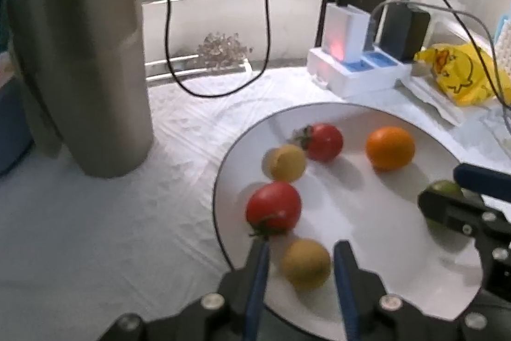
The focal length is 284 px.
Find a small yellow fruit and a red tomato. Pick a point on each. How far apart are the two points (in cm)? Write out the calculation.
Small yellow fruit: at (305, 262), depth ≈ 13.2 cm
Red tomato: at (274, 207), depth ≈ 14.8 cm
Difference in the image plane ≈ 3.0 cm
Depth difference = 14.8 − 13.2 = 1.6 cm
Total distance = √(difference in the image plane² + depth difference²) = √(3.0² + 1.6²) = 3.4 cm
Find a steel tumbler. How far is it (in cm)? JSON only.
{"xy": [84, 64], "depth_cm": 11.3}
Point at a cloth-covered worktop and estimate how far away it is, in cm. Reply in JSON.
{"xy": [69, 241], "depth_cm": 13.9}
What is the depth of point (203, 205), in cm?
17.7
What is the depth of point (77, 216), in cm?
15.2
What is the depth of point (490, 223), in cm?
10.9
